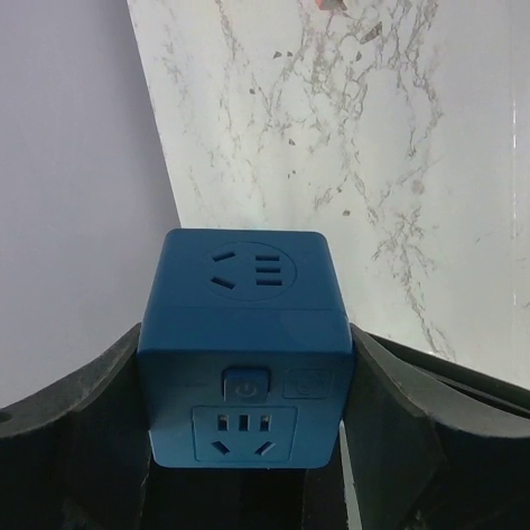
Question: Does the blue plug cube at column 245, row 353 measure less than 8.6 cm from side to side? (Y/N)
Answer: Y

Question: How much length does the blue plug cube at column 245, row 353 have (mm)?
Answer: 79 mm

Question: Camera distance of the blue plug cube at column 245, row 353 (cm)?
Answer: 11.4 cm

